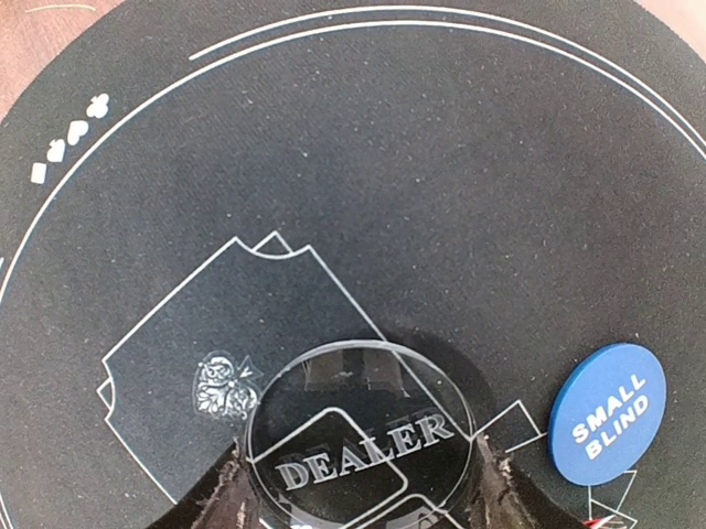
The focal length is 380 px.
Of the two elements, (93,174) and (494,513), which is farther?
(93,174)

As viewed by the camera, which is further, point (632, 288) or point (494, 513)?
point (632, 288)

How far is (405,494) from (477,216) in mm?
79

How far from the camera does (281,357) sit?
0.310 feet

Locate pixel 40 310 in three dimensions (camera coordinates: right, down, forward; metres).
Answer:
(-0.106, 0.016, 0.093)

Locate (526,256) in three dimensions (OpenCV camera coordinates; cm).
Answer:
(4.6, -0.2, 9.7)

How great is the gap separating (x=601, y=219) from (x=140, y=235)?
0.137 metres

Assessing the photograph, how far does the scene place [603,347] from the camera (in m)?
0.096

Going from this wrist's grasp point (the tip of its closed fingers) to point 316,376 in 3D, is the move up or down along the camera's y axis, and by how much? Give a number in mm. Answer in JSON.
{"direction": "up", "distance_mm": 25}

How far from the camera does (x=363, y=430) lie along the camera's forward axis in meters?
0.092

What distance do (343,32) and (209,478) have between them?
0.405ft

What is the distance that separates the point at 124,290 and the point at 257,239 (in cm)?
4.4

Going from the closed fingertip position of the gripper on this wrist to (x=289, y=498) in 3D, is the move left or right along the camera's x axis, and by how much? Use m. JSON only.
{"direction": "left", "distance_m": 0.021}

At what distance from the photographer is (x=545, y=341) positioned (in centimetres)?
9.6

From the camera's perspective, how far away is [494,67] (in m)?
0.098

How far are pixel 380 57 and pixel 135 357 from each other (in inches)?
4.43

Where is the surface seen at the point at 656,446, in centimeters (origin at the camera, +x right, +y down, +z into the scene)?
(11.1, 6.9, 9.6)

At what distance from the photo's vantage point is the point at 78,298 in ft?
0.306

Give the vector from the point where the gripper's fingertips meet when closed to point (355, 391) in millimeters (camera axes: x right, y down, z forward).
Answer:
(-2, -21, 1)

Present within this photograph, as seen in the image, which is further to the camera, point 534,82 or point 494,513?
point 534,82

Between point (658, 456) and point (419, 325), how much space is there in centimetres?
11.2

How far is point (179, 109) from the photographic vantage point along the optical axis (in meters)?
0.096

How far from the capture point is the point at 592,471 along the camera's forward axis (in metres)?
0.092

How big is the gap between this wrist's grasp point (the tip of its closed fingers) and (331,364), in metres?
0.030

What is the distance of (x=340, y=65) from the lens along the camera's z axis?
0.097 metres
